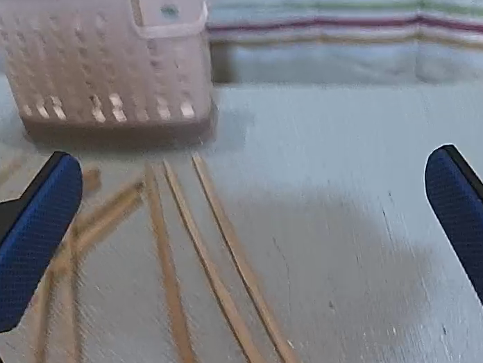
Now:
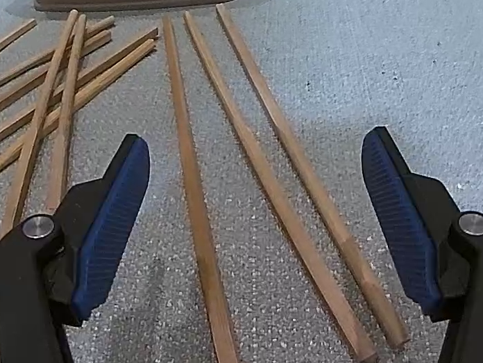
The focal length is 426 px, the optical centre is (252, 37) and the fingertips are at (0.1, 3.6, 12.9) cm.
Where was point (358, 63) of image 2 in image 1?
[319, 216]
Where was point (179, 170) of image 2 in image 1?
[168, 320]
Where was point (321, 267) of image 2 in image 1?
out of view
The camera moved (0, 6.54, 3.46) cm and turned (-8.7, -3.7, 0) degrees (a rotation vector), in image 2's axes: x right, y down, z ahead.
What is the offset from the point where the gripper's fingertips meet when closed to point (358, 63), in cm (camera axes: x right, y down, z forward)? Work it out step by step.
Same point in image 1: (319, 216)
Lens distortion: too large to triangulate
Estimated depth: about 24.6 cm
Right of the camera = (x - centre x) * depth / focal length = (358 - 252) * 24.6 / 426 = 6.1 cm
Down from the camera = (y - centre y) * depth / focal length = (63 - 37) * 24.6 / 426 = 1.5 cm
Offset = (right, down, depth) - fingertips = (6.1, 1.5, 24.6) - (0.1, 3.6, 12.9) = (6.0, -2.1, 11.7) cm
Is that point where the fingertips would close? no
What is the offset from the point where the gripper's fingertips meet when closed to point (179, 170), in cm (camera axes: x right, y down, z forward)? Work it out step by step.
Same point in image 1: (168, 320)
Lens distortion: too large to triangulate
Estimated depth: about 18.6 cm
Right of the camera: about -3.4 cm
Down from the camera: about 6.1 cm
Offset = (right, down, depth) - fingertips = (-3.4, 6.1, 18.6) - (0.1, 3.6, 12.9) = (-3.5, 2.5, 5.7) cm
Is that point where the fingertips would close? no
